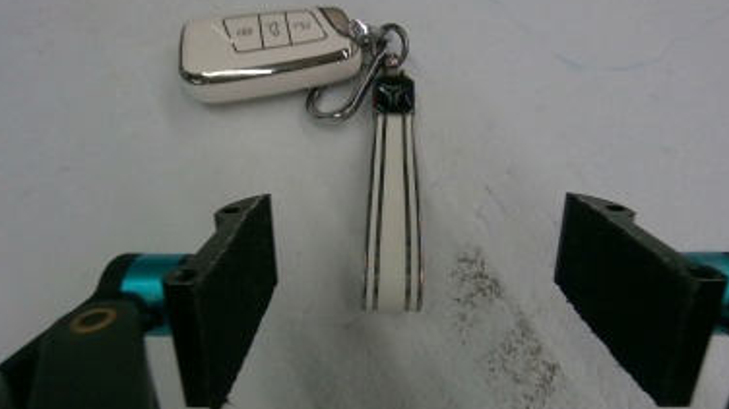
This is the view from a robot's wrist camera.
Q1. What is the maximum extent of the fob seen at (258, 55)? Use a full sentence.
A1. At its longest, the fob seen at (258, 55) measures roughly 64 mm.

